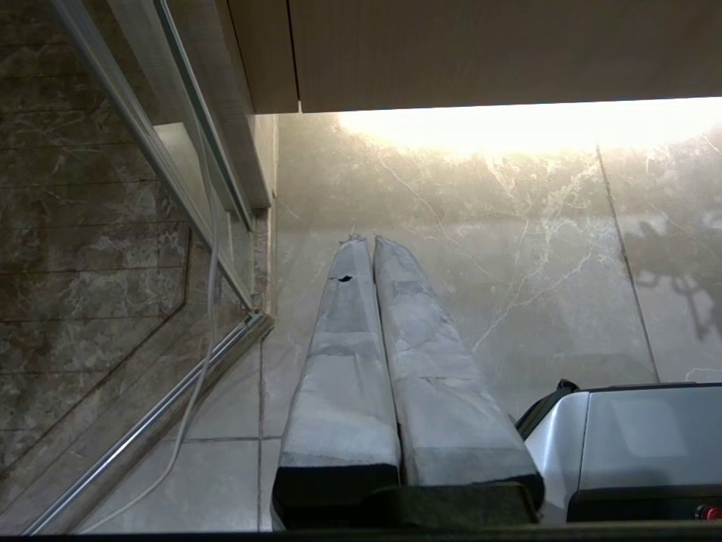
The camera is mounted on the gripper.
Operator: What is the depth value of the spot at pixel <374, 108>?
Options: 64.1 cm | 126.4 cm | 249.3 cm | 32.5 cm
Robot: 64.1 cm
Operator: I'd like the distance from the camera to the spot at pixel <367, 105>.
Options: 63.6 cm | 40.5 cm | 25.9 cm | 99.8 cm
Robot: 63.6 cm
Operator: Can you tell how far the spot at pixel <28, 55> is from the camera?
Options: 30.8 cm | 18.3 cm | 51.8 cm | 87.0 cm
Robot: 87.0 cm
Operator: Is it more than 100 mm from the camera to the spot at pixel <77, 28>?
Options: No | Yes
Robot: Yes
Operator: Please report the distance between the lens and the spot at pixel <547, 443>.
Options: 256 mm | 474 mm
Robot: 474 mm
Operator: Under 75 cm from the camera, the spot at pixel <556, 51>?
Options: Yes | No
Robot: Yes
